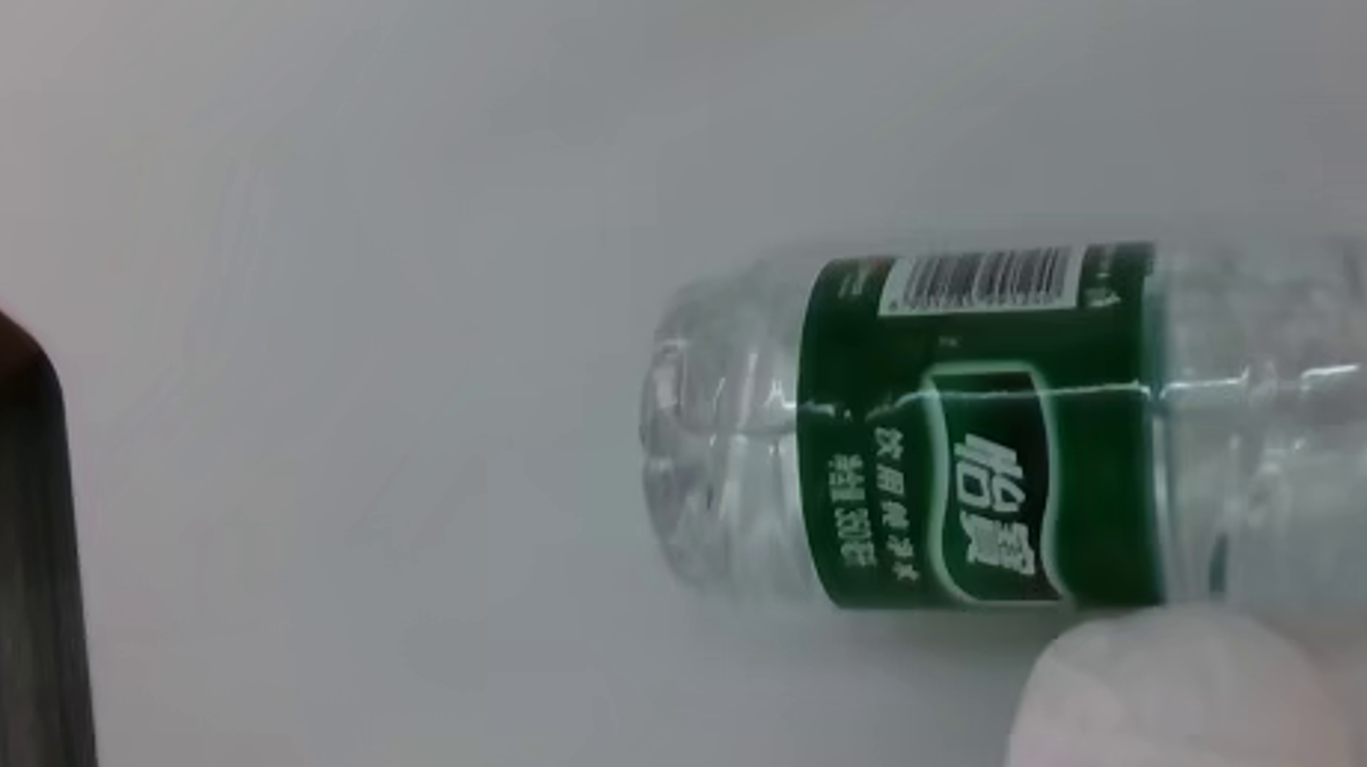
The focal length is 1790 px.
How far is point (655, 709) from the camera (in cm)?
31.7
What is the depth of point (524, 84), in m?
0.403
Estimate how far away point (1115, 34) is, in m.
0.369
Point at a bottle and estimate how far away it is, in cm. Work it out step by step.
Location: (1008, 456)
Edges: (1230, 245), (1230, 602)
Size in the image = 602 − 245 = 357 px
Actual size ≈ 5.8 cm
Distance = focal length × actual size ÷ size in the image = 1790 × 5.8 ÷ 357 = 29.1 cm
